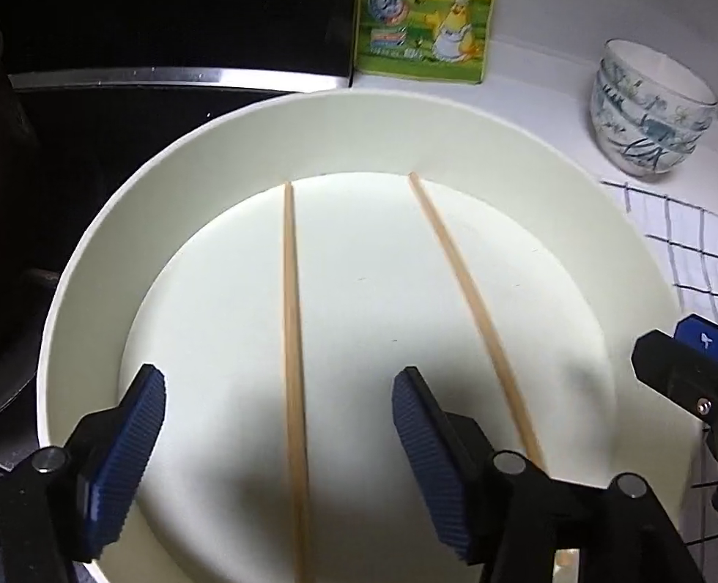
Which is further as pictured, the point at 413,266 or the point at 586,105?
the point at 586,105

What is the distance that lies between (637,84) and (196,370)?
37.1 cm

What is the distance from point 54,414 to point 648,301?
27.6 centimetres

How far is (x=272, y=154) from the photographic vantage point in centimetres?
24.1

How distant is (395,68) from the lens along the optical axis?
0.376 m

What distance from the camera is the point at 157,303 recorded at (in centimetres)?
21.3

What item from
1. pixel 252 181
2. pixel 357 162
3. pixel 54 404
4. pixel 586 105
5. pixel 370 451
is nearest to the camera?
pixel 54 404

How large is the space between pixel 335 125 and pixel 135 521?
22.6cm

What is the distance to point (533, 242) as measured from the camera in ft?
0.868

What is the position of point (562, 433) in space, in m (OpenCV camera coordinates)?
(0.107, 0.073, 0.208)

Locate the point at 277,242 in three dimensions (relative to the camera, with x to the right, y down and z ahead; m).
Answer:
(-0.044, -0.027, 0.241)

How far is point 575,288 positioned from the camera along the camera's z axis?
25.2 centimetres

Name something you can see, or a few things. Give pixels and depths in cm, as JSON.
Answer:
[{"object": "wide white bowl", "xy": [639, 266], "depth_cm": 20.8}]

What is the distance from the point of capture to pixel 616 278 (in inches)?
8.82

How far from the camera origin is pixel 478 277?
247mm

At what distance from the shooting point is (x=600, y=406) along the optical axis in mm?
218

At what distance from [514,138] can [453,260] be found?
0.079 m

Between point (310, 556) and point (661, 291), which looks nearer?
point (310, 556)
